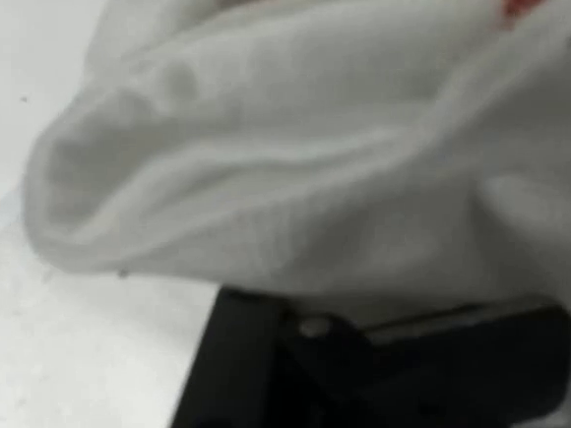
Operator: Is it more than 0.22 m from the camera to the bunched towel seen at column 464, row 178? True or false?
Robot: false
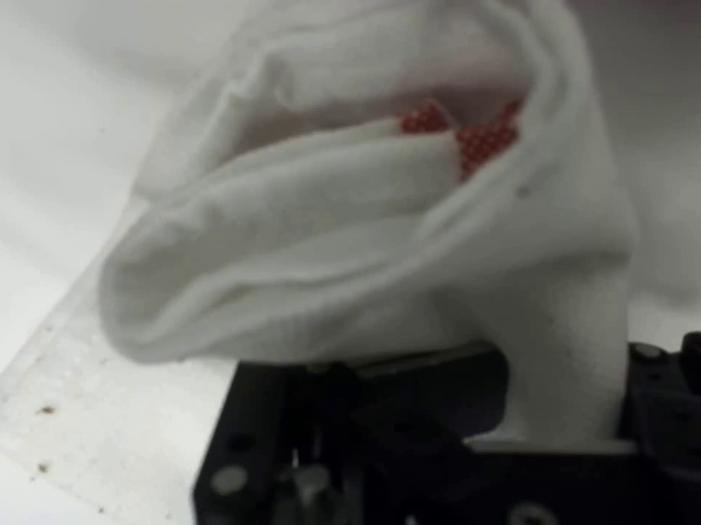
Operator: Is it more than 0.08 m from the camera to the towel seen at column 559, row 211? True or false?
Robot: true
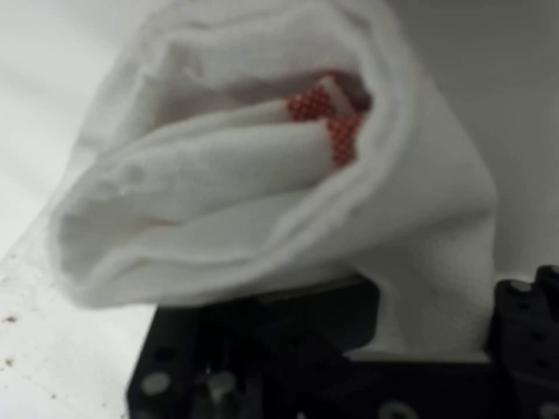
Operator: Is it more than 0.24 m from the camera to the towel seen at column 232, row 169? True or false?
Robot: false
